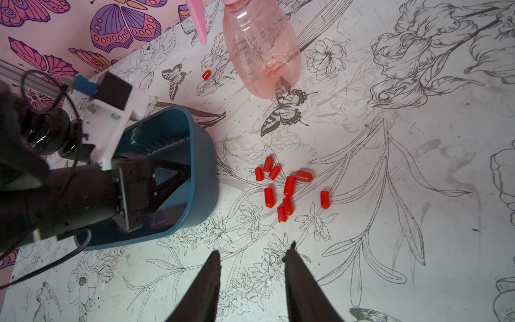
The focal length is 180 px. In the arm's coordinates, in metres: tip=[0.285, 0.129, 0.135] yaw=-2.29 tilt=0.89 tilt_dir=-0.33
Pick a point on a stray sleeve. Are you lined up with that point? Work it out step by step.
Stray sleeve: at (206, 74)
Going straight down, the gripper lands at: (301, 243)
Offset right in the image ≈ -0.153 m
Offset up in the image ≈ 0.266 m
Image right, in the arm's axes = (cos(yaw), sin(yaw)) = (cos(-2.29), sin(-2.29)) = (-0.659, -0.752)
Image up, in the arm's axes = (-sin(yaw), cos(yaw)) = (0.752, -0.659)
Move = offset right × image right + offset up × image up = -0.153 × (-0.659, -0.752) + 0.266 × (0.752, -0.659) = (0.301, -0.060) m
New position = tip + move = (0.285, 0.129) + (0.301, -0.060) = (0.586, 0.069) m
Length of the move = √(0.301² + (-0.060)²) = 0.307 m
Lined up (within 0.02 m)? 0.307 ≥ 0.02, so no
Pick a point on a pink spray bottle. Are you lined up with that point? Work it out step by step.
Pink spray bottle: at (262, 55)
Going straight down, the gripper lands at: (301, 243)
Offset right in the image ≈ -0.013 m
Offset up in the image ≈ 0.184 m
Image right, in the arm's axes = (cos(yaw), sin(yaw)) = (cos(-2.29), sin(-2.29)) = (-0.659, -0.752)
Image up, in the arm's axes = (-sin(yaw), cos(yaw)) = (0.752, -0.659)
Move = offset right × image right + offset up × image up = -0.013 × (-0.659, -0.752) + 0.184 × (0.752, -0.659) = (0.147, -0.111) m
New position = tip + move = (0.285, 0.129) + (0.147, -0.111) = (0.432, 0.018) m
Length of the move = √(0.147² + (-0.111)²) = 0.184 m
Lined up (within 0.02 m)? 0.184 ≥ 0.02, so no
